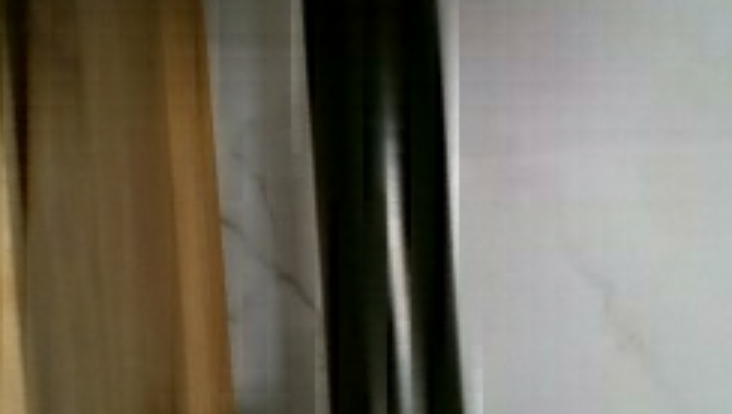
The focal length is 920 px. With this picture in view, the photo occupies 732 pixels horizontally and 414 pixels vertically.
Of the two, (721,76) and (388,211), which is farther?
(721,76)

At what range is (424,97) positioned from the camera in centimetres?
13.9

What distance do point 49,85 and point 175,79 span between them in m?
0.077

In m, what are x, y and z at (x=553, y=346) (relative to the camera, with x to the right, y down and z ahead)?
(0.046, 0.034, 0.231)

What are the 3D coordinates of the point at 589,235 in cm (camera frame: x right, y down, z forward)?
(5.5, 0.7, 22.8)

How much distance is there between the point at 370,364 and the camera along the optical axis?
14.0 cm

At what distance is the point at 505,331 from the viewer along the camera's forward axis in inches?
9.11

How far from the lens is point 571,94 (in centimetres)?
22.6

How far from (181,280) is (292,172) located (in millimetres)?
45

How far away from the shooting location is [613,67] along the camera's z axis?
22.5cm

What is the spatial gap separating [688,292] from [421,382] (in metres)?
0.113

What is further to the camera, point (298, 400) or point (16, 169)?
point (298, 400)

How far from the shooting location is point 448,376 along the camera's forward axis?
0.467ft

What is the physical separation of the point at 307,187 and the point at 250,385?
52 millimetres

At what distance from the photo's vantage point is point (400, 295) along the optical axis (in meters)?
0.139

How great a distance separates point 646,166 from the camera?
0.226 m

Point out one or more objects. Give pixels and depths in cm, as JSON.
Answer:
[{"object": "bar", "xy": [382, 190], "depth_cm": 13.7}]

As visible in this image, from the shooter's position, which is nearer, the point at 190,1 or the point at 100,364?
the point at 100,364
